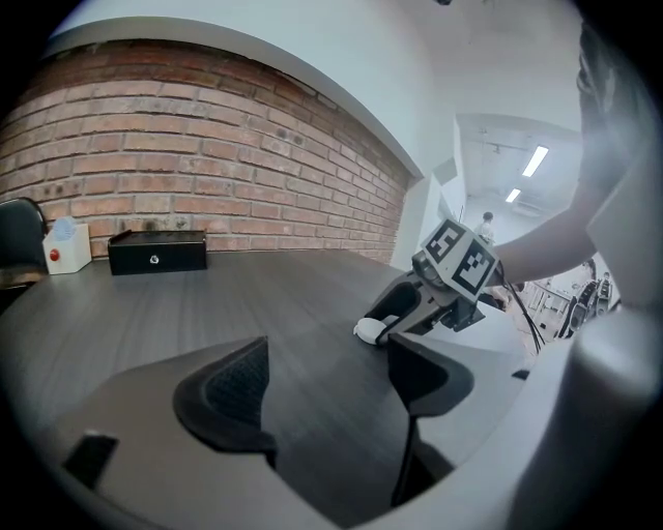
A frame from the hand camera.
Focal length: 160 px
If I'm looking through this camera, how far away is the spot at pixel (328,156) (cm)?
approx. 62.7 cm

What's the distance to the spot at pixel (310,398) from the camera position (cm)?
approx. 12.4 cm

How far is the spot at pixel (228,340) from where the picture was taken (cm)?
approx. 16.6 cm

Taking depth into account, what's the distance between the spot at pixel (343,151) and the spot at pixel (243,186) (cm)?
approx. 50.7 cm

